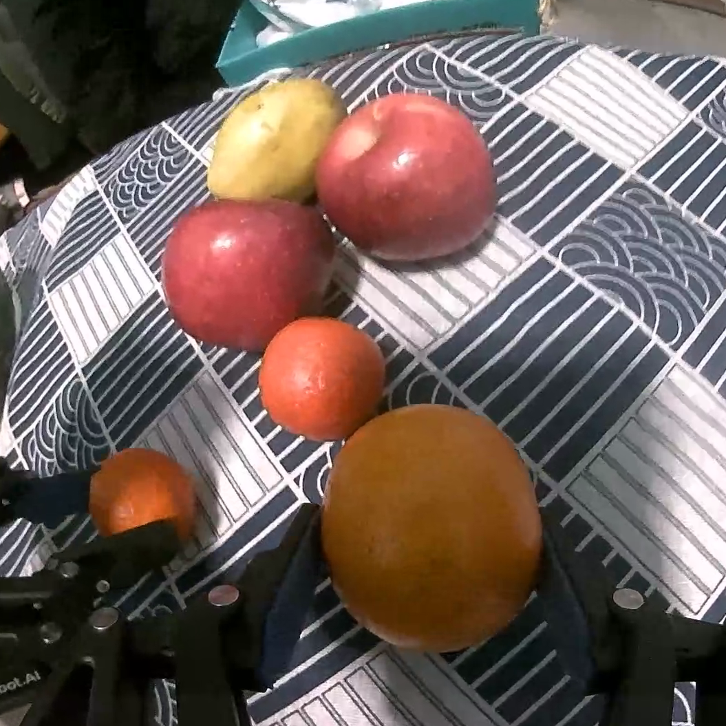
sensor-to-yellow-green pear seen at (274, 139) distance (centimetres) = 15
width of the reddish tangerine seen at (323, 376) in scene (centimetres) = 4
